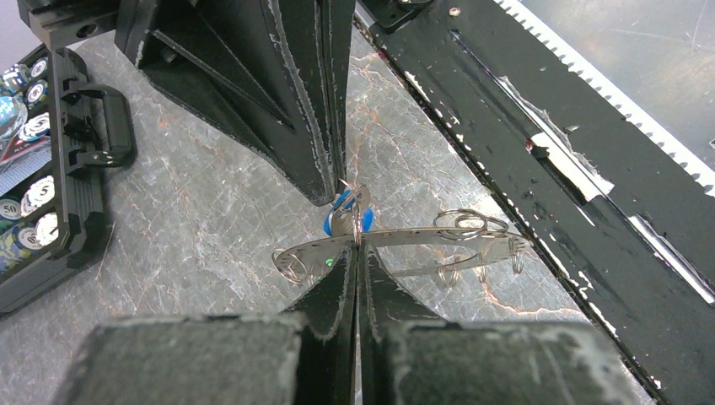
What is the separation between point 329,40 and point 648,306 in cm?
28.1

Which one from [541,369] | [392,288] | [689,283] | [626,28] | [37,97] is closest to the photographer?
[541,369]

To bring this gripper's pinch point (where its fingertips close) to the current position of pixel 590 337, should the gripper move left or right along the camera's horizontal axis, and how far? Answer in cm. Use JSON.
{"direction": "right", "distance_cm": 2.2}

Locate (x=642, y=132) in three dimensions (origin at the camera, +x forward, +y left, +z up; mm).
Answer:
(283, -219, 56)

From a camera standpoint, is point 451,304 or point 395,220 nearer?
point 451,304

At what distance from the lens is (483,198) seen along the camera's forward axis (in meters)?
0.309

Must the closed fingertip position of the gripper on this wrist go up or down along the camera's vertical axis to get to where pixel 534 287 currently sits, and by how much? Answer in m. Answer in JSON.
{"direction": "down", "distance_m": 0.045}

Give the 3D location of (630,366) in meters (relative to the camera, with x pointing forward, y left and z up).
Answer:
(0.248, -0.183, -0.112)

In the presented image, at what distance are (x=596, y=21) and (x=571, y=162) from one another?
5.39 inches

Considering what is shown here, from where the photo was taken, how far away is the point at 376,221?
1.094 feet

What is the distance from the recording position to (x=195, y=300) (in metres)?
0.370

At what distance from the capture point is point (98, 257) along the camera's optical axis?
1.373 ft

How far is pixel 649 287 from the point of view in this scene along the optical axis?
0.254 m

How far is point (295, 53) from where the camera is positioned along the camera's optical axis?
0.309 ft

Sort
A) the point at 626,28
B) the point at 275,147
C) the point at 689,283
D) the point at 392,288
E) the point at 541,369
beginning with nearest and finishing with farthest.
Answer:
the point at 541,369, the point at 392,288, the point at 275,147, the point at 689,283, the point at 626,28

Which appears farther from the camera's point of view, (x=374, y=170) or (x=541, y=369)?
(x=374, y=170)

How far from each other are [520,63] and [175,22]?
31.1cm

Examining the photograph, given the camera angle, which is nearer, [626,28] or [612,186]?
[612,186]

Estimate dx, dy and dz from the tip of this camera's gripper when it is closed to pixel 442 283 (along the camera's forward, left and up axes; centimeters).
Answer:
(15.1, -6.7, -4.7)

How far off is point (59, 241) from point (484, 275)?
0.421 metres

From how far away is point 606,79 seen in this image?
1.000 feet

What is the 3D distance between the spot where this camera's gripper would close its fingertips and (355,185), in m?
0.205

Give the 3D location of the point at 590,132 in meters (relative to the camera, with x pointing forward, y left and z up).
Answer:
(0.295, -0.185, 0.058)

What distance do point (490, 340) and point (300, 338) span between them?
0.018 meters

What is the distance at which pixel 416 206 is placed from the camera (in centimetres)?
32.6

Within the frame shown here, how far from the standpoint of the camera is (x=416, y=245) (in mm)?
316

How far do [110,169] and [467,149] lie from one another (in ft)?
1.455
